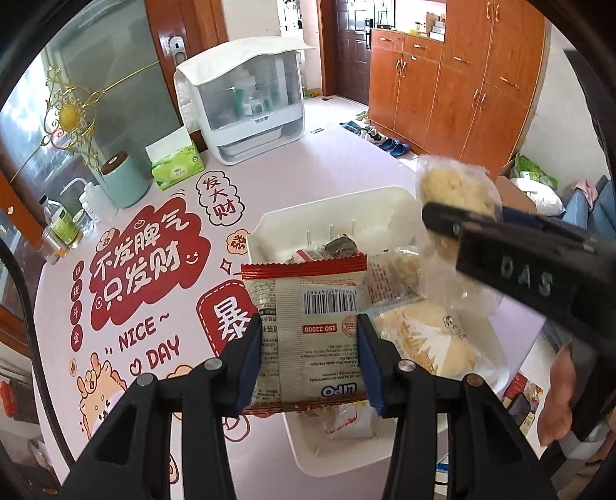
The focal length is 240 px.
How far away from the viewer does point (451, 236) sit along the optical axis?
108 mm

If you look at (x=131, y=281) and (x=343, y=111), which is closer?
(x=131, y=281)

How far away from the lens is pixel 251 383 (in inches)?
3.15

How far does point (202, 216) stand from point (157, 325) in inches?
9.14

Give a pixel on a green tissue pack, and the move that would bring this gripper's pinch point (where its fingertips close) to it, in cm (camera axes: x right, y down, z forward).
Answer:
[177, 169], offset (-31.9, -26.1, 36.3)

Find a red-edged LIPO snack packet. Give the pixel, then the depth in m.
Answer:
(306, 331), 0.104 m

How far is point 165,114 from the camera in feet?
1.587

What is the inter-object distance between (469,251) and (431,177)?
8.2 centimetres

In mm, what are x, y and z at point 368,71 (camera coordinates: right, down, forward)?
(709, -2176, 2000)

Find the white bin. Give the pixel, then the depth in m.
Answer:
(335,215), 0.344 m

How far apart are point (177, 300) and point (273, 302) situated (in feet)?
1.014

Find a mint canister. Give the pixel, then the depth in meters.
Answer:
(123, 181), 0.444 meters

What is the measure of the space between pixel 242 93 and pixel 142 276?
0.438 metres

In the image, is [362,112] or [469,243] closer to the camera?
[469,243]

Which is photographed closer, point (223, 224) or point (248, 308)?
point (248, 308)

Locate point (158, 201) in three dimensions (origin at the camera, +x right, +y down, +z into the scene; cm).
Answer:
(-36.8, -14.9, 49.3)

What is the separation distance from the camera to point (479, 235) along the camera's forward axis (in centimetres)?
6.6

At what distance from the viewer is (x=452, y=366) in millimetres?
187

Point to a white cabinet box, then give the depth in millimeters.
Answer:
(246, 100), 429 millimeters

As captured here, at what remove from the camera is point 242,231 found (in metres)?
0.412

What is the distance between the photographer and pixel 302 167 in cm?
50.3

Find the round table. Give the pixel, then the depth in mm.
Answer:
(146, 269), 382 mm

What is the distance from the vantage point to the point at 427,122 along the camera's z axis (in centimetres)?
142.9
